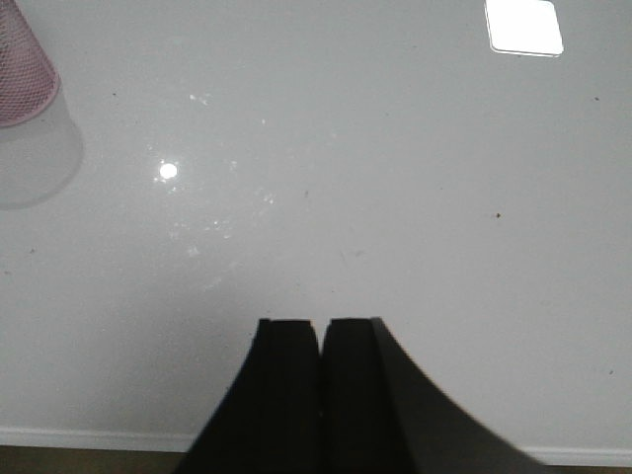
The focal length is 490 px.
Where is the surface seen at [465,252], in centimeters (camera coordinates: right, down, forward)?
(11.5, 2.0, 36.8)

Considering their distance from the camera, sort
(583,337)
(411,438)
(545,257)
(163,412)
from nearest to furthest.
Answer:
(411,438) → (163,412) → (583,337) → (545,257)

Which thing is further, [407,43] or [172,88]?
[407,43]

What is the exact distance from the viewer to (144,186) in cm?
37.5

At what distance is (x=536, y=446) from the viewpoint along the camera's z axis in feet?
1.028

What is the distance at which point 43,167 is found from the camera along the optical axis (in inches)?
14.83

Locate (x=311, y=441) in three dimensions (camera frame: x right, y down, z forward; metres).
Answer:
(0.000, 0.033, 0.075)

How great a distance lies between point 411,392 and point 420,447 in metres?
0.015

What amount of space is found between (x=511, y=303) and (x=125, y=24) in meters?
0.403

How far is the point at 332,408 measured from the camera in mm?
86

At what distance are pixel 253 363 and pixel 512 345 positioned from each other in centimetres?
29.3

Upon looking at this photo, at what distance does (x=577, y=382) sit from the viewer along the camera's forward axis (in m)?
0.332

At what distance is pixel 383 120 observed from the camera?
1.364ft

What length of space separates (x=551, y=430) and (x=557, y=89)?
0.956 feet

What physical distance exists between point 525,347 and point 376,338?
10.95 inches

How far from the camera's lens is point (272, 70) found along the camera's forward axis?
0.432 m

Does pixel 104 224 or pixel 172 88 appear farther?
pixel 172 88

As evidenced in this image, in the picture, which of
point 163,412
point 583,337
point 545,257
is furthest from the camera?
point 545,257

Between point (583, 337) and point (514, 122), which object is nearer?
point (583, 337)

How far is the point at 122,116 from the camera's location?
40.1cm

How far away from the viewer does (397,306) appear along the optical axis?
347 mm

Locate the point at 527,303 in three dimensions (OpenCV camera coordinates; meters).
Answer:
(0.155, 0.056, 0.354)

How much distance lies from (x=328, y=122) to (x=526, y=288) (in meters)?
0.203
